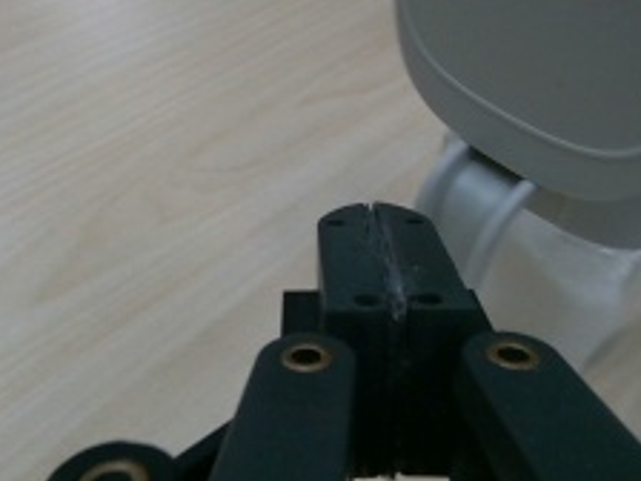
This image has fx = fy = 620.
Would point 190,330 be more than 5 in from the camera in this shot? yep
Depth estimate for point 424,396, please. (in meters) 0.083
